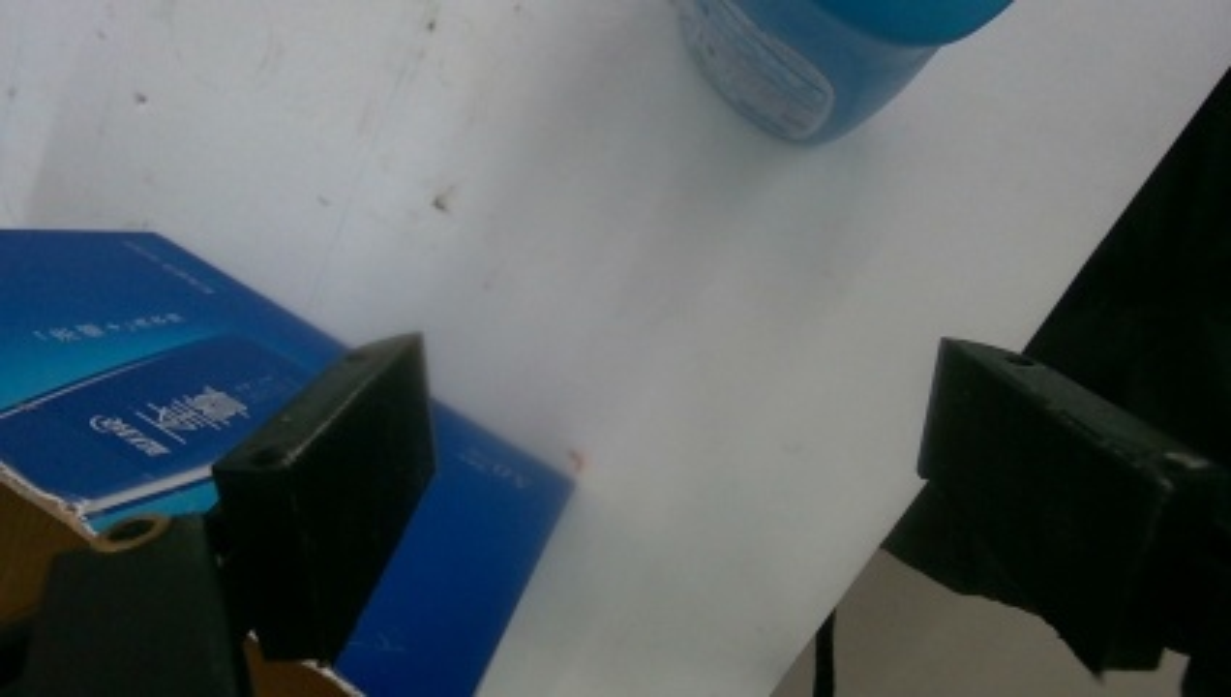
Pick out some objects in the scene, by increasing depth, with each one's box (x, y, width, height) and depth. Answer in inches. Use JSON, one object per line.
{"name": "blue plastic bottle", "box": [682, 0, 328, 142], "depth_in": 6.1}
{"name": "blue cardboard box", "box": [0, 232, 572, 465], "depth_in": 8.3}

